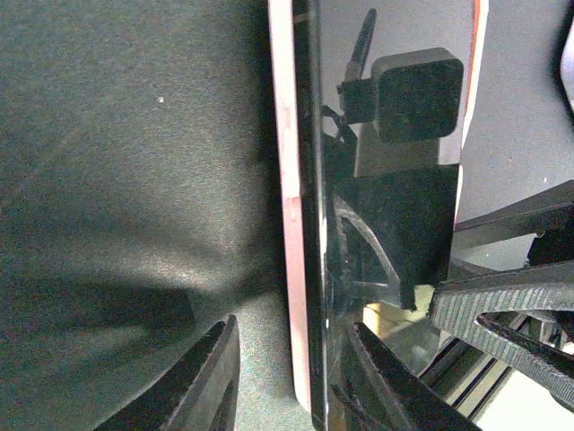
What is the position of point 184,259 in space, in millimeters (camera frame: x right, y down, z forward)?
(-27, 11, 92)

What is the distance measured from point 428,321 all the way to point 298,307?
0.209 feet

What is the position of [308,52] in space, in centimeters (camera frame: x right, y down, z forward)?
(0.5, -3.8, 8.0)

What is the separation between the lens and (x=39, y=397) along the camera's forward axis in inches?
3.02

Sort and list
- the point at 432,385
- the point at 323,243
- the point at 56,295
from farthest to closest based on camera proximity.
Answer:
the point at 432,385 > the point at 323,243 > the point at 56,295

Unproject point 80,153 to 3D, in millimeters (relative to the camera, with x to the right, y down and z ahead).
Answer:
(-43, -13, 73)

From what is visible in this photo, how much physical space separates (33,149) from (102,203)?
1.6cm

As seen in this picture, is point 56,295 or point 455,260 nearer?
point 56,295

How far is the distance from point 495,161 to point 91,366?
0.216m

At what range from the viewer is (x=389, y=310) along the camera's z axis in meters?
0.121

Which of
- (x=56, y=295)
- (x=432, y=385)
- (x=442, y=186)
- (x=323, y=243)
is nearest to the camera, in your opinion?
(x=56, y=295)

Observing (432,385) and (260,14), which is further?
(432,385)

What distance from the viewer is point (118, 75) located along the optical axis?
75 millimetres

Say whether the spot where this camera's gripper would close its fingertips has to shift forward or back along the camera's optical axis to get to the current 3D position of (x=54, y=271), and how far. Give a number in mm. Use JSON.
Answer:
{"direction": "back", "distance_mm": 22}

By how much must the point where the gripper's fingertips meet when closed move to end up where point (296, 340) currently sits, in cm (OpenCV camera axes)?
(0.2, 0.6, 1.6)

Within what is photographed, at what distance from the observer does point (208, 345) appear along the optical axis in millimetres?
76

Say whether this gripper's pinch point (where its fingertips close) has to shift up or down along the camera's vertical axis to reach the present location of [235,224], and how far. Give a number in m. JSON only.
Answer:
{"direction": "up", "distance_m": 0.031}

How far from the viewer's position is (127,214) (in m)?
0.082

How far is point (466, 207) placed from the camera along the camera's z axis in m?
0.190

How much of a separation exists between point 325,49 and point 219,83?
28 mm

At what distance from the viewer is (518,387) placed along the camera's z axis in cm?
31.6

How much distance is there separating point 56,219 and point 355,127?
0.239 feet

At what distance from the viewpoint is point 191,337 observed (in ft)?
0.322

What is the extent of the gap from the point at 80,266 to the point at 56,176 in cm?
2.0

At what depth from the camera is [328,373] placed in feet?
0.362

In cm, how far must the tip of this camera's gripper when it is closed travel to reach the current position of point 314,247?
2.6
